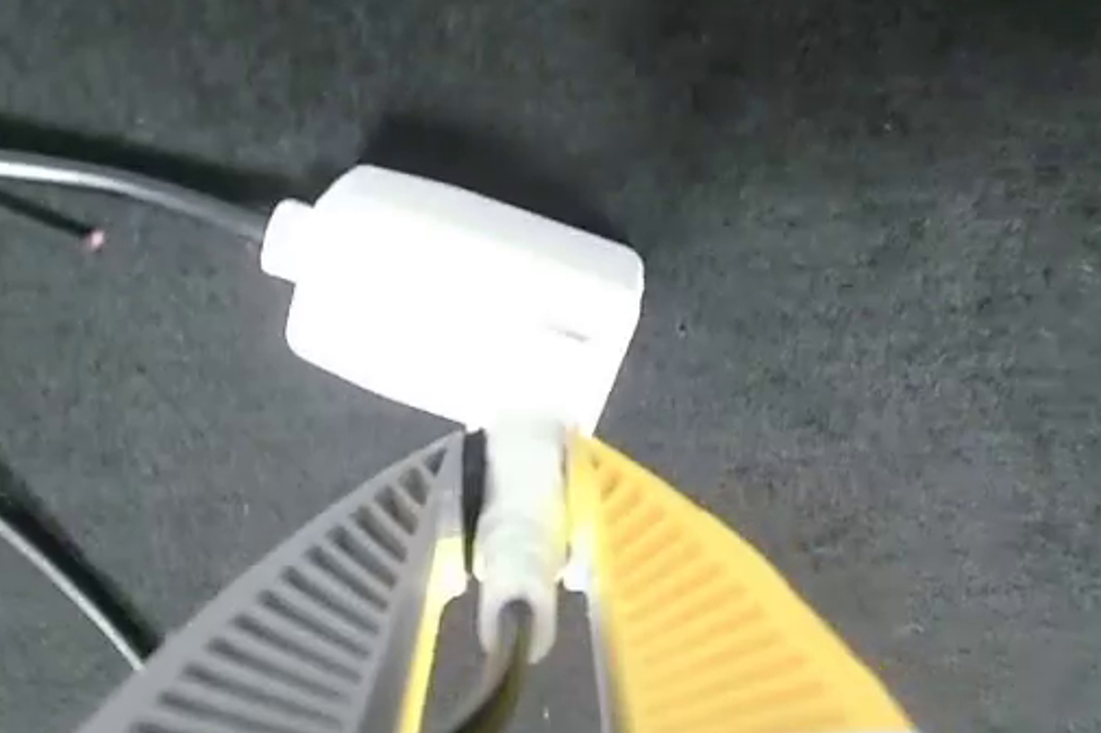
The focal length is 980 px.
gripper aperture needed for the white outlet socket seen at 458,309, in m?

roughly 0.035 metres

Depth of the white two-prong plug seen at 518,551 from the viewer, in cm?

roughly 11.7 centimetres

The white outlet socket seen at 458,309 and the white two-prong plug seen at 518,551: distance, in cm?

roughly 4.4 centimetres

